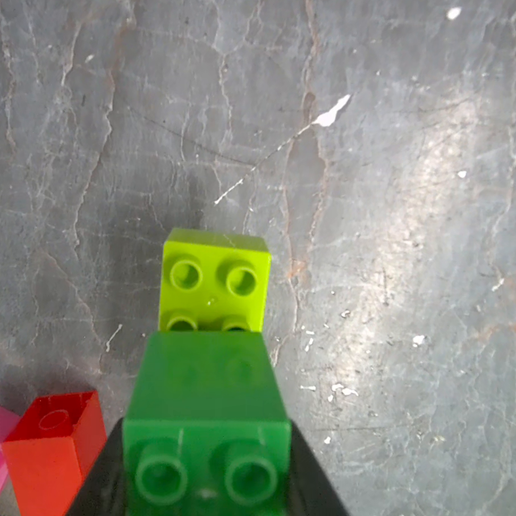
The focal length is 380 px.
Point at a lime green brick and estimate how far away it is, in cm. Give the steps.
Location: (216, 280)
Edge pixels: (162, 279), (267, 286)
Span in pixels = √((267 − 162)² + (286 − 279)²) = 105 px
Actual span ≈ 3.1 cm
Distance from the camera = focal length × actual span ÷ span in pixels = 380 × 3.1 ÷ 105 = 11.2 cm
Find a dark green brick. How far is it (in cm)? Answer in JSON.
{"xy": [206, 456], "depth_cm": 7.1}
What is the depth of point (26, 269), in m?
0.18
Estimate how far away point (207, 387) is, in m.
0.08
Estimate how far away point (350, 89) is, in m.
0.15
